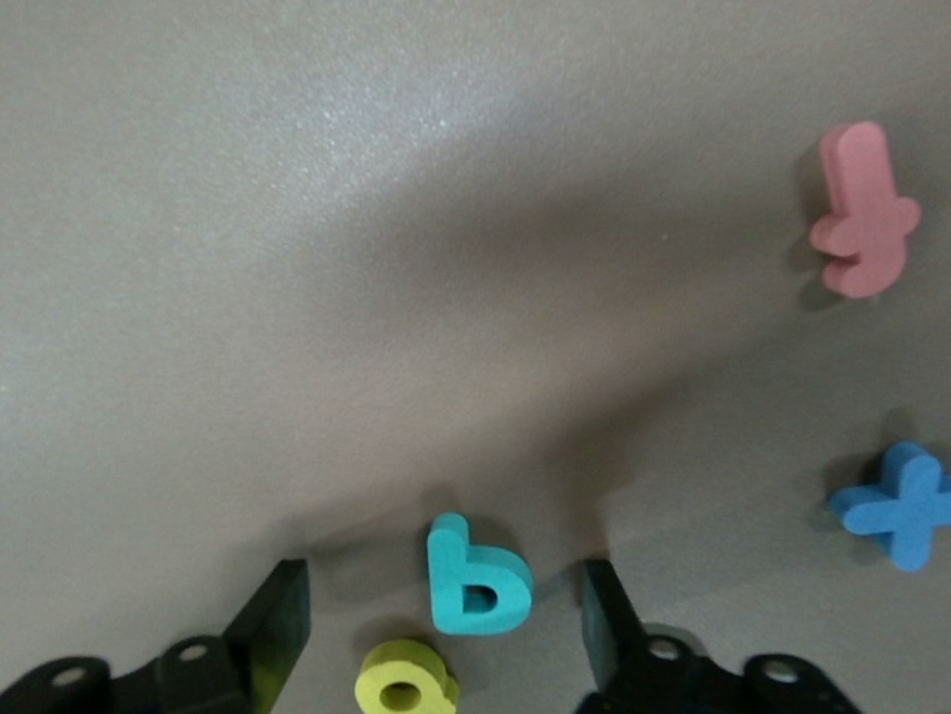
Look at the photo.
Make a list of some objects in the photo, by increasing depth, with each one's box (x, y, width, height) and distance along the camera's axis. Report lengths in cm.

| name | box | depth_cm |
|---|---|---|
| blue plus sign | [829, 442, 122, 129] | 13.2 |
| teal letter b | [428, 513, 104, 122] | 15.1 |
| yellow letter | [355, 640, 104, 74] | 15.5 |

